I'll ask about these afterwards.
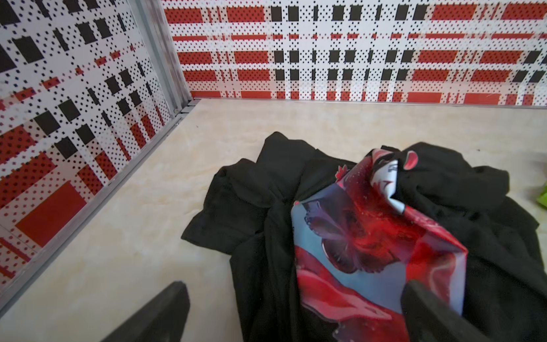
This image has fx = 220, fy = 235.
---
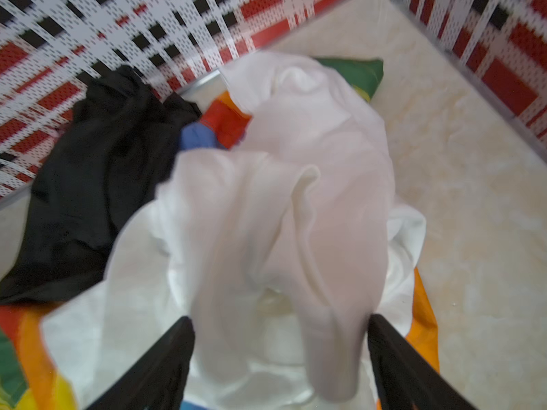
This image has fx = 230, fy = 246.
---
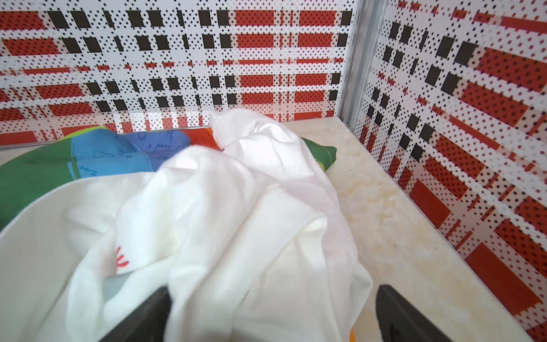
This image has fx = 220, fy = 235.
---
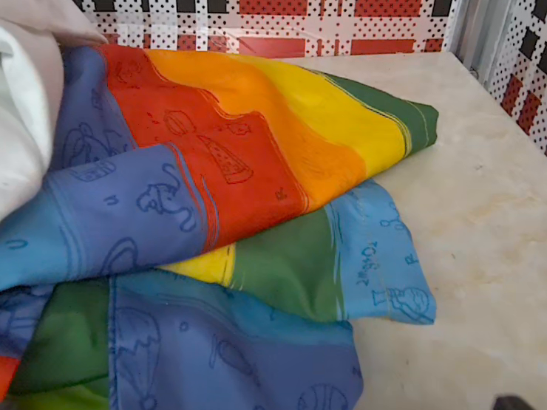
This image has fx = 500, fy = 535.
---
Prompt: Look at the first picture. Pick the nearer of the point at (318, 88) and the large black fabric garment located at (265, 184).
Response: the large black fabric garment located at (265, 184)

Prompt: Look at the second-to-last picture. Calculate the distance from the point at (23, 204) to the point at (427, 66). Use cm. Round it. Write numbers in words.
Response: forty-six centimetres

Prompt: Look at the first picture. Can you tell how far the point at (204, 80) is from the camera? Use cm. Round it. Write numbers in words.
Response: fifty centimetres

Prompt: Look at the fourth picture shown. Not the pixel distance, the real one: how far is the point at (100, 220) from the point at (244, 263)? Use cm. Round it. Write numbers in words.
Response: six centimetres

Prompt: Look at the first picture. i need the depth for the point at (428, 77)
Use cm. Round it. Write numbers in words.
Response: forty-two centimetres

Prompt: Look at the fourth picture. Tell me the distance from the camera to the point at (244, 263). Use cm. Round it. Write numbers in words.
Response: twenty-one centimetres

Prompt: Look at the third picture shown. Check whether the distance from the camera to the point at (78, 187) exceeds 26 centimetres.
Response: no

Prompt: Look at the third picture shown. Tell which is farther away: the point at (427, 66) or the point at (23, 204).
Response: the point at (427, 66)

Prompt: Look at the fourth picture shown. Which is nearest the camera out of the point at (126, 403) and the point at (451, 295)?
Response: the point at (126, 403)

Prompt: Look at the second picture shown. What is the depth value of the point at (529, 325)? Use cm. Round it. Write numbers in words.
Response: nineteen centimetres

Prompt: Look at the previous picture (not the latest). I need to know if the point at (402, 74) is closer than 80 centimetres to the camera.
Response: yes

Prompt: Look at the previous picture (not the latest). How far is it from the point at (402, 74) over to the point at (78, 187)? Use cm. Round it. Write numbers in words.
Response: forty-three centimetres

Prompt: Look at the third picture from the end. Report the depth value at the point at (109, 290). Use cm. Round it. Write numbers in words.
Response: fifteen centimetres

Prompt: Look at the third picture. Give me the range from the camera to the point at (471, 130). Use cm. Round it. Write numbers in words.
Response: twenty-six centimetres

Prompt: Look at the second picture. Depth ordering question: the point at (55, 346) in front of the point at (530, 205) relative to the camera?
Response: yes

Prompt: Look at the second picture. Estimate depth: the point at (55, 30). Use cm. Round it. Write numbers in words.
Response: thirty-two centimetres

